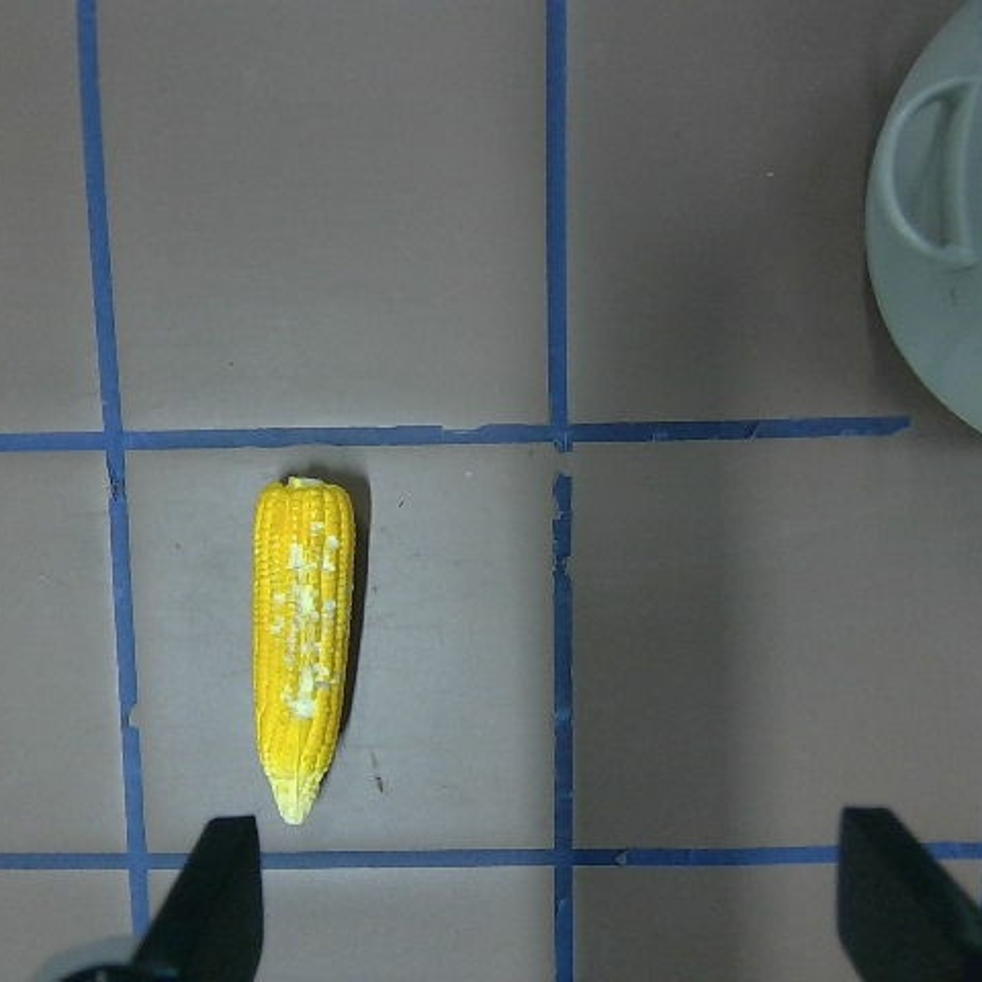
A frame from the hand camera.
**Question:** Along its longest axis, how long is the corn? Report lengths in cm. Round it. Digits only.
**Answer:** 18

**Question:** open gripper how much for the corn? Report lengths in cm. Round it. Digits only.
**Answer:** 5

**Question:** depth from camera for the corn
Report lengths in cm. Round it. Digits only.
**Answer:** 47

